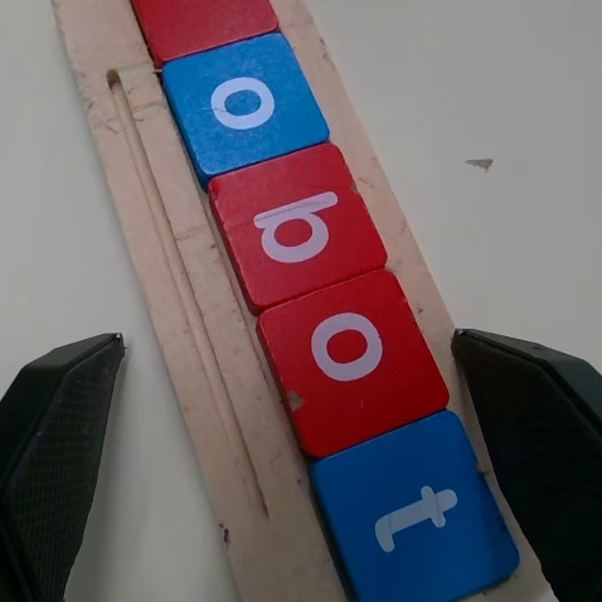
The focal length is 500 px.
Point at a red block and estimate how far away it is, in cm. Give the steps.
Pixel: (203, 24)
Edge pixels: (142, 33), (267, 33)
Apparent span = 267 - 142 = 125 px
Physical span ≈ 2.8 cm
Distance from the camera = focal length * physical span / apparent span = 500 * 2.8 / 125 = 11.2 cm
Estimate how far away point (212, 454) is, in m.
0.092
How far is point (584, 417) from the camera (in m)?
0.065
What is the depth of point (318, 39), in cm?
11.5
